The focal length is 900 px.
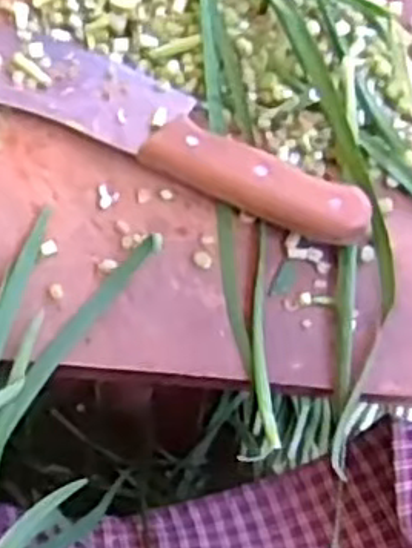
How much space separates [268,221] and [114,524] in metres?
0.202

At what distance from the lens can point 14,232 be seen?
18.52 inches

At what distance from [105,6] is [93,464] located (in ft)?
1.283

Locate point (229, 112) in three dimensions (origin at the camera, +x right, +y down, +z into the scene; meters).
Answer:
(0.012, -0.089, 0.512)

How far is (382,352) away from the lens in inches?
17.95

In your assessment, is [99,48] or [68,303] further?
[99,48]

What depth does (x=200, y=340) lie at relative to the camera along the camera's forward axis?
45.1 centimetres

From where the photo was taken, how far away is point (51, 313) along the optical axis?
44.6 cm

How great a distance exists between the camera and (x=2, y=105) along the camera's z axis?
50.6 centimetres

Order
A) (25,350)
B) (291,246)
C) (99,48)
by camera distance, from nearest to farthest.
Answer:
(25,350), (291,246), (99,48)

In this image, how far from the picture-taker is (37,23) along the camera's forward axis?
0.537 metres

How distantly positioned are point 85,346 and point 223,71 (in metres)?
0.179

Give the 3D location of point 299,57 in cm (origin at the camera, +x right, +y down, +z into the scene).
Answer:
(5.0, -11.8, 51.2)

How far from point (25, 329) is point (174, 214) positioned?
105mm

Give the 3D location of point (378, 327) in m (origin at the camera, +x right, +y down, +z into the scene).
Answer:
(0.085, 0.027, 0.457)

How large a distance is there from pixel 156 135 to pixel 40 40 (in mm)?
99

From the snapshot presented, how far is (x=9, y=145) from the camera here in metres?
0.499

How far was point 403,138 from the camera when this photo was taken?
511mm

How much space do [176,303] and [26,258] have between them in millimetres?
80

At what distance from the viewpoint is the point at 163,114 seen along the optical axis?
0.492 meters

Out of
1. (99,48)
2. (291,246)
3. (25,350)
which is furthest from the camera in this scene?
(99,48)

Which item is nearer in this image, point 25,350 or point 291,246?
point 25,350
